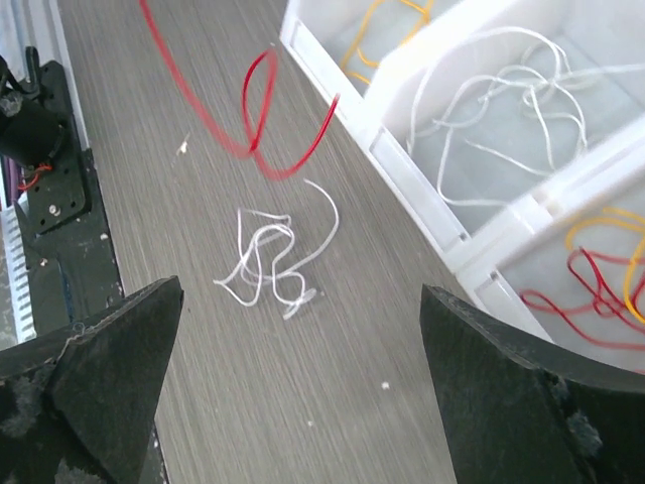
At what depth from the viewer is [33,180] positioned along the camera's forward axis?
1.449 feet

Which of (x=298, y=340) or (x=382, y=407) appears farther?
(x=298, y=340)

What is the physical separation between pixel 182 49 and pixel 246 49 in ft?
0.244

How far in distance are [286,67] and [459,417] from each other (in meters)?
0.354

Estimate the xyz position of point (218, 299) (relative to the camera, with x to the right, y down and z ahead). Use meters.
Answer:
(-0.087, 0.048, 0.361)

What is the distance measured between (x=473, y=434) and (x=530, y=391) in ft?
0.103

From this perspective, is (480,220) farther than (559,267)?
Yes

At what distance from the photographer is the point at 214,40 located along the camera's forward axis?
16.85 inches

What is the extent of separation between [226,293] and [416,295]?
15.5 cm

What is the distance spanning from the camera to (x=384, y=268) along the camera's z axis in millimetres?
327

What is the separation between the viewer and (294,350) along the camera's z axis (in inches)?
13.10

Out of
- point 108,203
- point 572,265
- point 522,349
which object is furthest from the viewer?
point 108,203

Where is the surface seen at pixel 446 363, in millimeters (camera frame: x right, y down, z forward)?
(35, 34, 123)

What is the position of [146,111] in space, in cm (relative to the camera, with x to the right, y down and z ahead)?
(-17.8, -13.2, 43.2)

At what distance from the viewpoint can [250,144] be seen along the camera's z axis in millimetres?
387

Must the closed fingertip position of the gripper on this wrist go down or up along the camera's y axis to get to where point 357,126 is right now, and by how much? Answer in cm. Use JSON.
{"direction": "up", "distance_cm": 10.1}

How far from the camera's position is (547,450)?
2.89 inches

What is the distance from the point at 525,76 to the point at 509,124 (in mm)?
40

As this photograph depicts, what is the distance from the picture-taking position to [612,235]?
28.7 cm

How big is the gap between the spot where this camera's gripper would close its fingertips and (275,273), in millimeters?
205

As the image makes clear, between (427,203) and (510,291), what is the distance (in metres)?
0.074

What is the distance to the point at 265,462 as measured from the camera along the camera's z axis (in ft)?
1.048

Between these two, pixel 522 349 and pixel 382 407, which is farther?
pixel 382 407

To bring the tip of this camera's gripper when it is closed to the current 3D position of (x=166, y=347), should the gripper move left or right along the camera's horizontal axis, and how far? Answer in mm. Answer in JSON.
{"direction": "left", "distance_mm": 41}

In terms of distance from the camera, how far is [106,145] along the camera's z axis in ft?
1.439

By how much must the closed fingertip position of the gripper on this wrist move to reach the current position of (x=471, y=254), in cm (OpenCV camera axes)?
(9.8, -1.0, 11.6)

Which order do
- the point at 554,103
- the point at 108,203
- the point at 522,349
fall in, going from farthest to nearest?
the point at 108,203 → the point at 554,103 → the point at 522,349
